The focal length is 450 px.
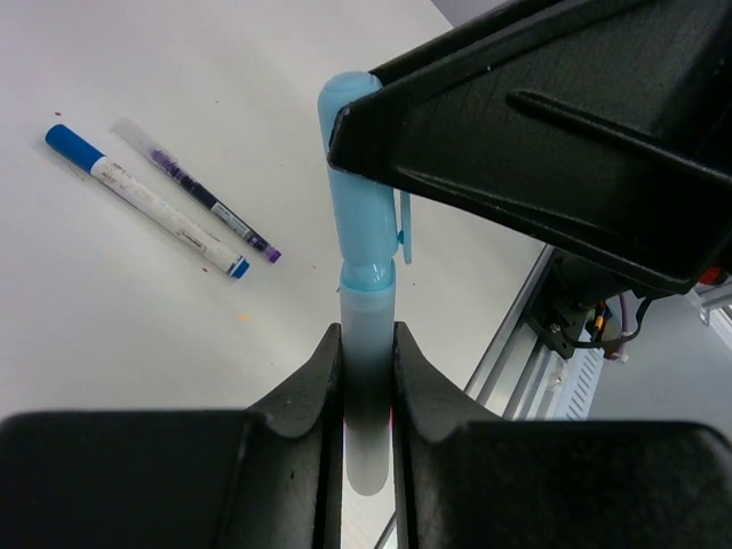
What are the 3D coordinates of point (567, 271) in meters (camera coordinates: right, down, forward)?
(0.216, -0.006, 0.495)

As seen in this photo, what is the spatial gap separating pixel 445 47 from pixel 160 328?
242 mm

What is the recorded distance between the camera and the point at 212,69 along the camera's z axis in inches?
14.76

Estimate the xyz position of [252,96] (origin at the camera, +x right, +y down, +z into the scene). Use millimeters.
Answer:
(-104, -156, 386)

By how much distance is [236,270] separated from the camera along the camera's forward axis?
0.301 meters

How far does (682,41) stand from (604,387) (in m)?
0.485

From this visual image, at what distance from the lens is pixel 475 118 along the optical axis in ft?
0.281

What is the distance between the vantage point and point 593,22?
0.079m

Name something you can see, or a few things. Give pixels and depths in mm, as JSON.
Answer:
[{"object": "light blue cap", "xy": [361, 217], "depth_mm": 98}, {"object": "blue-capped pen", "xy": [149, 199], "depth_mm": 286}, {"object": "purple pen", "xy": [198, 192], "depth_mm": 314}, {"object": "white pen", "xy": [366, 436], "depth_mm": 132}]

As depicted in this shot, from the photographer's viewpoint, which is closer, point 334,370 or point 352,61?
point 334,370

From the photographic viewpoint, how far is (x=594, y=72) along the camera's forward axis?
83 millimetres

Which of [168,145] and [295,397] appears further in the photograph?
[168,145]

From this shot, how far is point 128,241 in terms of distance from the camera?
0.919ft

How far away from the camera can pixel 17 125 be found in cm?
27.3

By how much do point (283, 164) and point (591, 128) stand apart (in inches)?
12.53

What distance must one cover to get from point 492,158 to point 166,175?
28.3 cm

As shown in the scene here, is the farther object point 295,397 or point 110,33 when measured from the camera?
point 110,33

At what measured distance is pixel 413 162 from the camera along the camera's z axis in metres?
0.089
